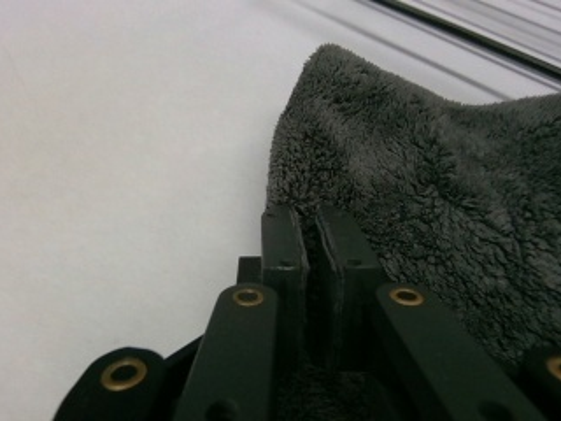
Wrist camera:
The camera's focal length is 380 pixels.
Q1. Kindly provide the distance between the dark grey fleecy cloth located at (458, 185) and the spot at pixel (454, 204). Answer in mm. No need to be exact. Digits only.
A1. 7

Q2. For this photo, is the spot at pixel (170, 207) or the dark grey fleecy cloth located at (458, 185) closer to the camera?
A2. dark grey fleecy cloth located at (458, 185)

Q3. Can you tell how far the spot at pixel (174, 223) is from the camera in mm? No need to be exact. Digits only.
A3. 147

